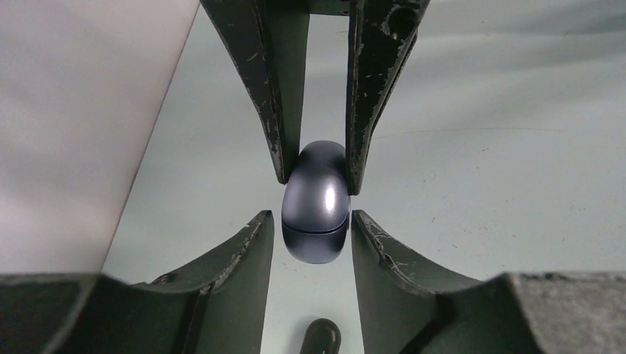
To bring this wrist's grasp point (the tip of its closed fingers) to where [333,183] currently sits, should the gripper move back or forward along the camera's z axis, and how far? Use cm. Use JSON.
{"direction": "back", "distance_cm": 2.0}

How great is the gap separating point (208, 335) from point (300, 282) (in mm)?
334

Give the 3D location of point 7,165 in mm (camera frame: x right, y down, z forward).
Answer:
(-357, -14, 365)

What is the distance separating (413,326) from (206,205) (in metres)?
0.441

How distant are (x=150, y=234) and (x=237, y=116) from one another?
22.3cm

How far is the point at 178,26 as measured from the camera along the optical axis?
23.93 inches

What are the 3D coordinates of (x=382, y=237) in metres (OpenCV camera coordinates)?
(0.023, 0.021, 0.109)

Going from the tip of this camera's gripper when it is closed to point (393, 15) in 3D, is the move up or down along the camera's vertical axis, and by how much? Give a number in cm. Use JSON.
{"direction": "up", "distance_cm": 6.2}

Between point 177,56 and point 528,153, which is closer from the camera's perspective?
point 528,153

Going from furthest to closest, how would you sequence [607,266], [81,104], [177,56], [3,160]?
[177,56]
[81,104]
[3,160]
[607,266]

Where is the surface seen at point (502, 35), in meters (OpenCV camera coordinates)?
(0.265, -0.201, 0.445)

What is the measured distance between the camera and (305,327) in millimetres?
366

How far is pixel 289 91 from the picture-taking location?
4.82 inches

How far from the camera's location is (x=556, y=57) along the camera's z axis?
0.413 m

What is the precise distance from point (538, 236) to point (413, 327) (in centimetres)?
35.9

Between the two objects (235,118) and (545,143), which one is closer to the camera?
(545,143)

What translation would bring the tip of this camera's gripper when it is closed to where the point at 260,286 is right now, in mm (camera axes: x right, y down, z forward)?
(-20, 25, -22)

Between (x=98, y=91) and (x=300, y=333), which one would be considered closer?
(x=300, y=333)

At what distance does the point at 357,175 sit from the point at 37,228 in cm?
45.6

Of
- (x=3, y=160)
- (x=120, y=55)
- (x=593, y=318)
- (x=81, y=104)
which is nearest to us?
(x=593, y=318)

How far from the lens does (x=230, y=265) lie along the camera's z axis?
0.085 metres

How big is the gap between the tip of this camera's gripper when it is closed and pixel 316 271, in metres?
0.256

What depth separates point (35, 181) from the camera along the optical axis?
1.286 ft

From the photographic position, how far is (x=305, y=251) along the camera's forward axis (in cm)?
13.0

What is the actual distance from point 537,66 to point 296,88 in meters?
0.427

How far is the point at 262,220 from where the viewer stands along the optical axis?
0.129 metres

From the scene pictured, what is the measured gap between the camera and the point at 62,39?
0.414m
